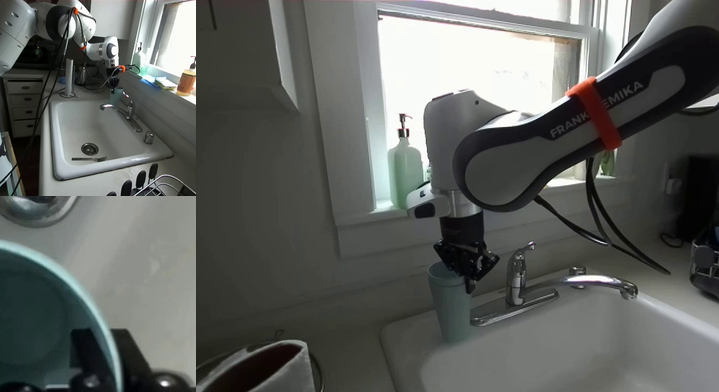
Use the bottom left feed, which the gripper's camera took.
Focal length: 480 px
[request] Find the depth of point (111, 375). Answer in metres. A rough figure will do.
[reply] I'd estimate 0.14 metres.
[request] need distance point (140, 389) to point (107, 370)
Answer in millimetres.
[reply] Straight line: 11 millimetres.
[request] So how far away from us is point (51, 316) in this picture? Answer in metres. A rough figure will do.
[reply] Roughly 0.27 metres.
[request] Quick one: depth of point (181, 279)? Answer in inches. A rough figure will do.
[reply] Estimated at 20 inches.
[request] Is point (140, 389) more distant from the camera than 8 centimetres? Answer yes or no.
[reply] yes
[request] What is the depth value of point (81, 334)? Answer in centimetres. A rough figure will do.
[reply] I'd say 17 centimetres.
